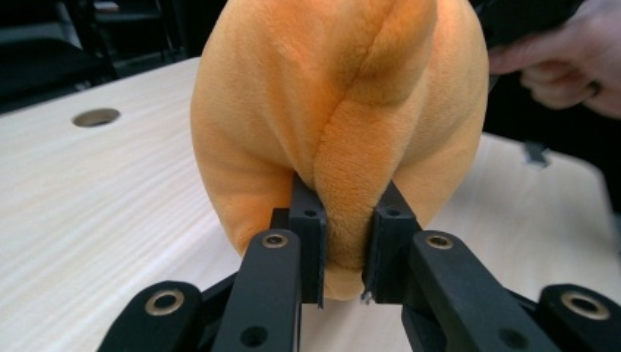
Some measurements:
Measured from the camera, the farther of the point at (511, 166) and the point at (37, 53) is the point at (37, 53).
In terms of distance to the camera, between the point at (330, 66) and the point at (535, 166) the larger belongs to the point at (535, 166).
The distance between the lens and the plush toy @ (337, 110) is 7.3 cm.
Seen from the camera, the point at (161, 74) lies at a depth of 49.9 cm.
A straight line from the point at (161, 74) to the plush toy @ (337, 110) would be 51.1 cm long.
From the point at (535, 166) to the point at (511, 166) it is 2.8 cm.
Of the point at (400, 84) and the point at (90, 41), the camera is farther from the point at (90, 41).
